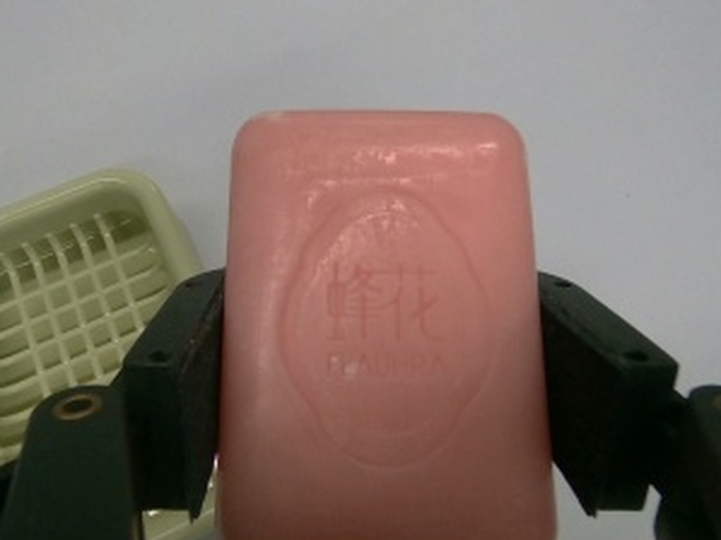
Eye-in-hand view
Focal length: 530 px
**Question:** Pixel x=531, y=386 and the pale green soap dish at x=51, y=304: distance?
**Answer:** 16.2cm

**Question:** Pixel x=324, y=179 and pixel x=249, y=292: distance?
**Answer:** 2.1cm

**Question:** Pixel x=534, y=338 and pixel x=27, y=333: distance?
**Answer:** 16.4cm

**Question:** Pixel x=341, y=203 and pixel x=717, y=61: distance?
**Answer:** 25.5cm

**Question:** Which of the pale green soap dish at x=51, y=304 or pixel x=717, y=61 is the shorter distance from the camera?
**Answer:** the pale green soap dish at x=51, y=304

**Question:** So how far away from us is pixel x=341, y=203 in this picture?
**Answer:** 7.9cm

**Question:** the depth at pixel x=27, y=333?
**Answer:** 16.8cm

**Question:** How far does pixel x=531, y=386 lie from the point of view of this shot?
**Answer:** 8.0cm

